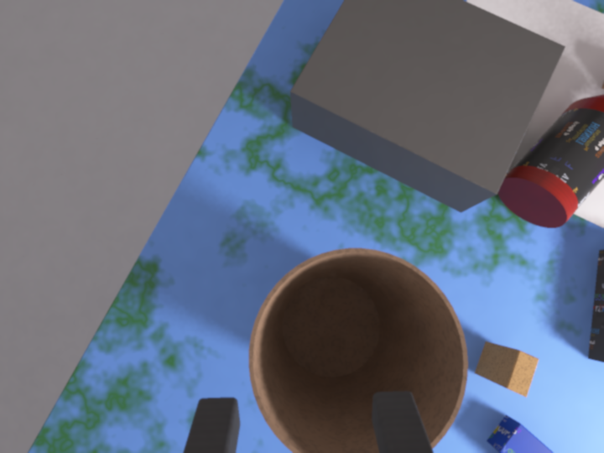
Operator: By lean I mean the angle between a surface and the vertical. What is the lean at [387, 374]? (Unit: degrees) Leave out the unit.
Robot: 2
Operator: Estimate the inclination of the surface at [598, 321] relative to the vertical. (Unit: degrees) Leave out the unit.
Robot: 0
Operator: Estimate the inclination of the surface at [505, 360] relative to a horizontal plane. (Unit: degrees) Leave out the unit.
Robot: 90
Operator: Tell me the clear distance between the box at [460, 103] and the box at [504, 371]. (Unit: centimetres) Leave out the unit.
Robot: 12.0
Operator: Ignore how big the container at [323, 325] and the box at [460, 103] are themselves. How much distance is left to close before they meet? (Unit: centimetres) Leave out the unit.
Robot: 10.5
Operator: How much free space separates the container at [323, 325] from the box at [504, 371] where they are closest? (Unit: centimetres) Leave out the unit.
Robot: 8.8
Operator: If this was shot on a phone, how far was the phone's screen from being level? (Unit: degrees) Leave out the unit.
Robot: 10
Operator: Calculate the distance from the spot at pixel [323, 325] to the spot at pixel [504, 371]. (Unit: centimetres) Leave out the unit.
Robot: 14.9
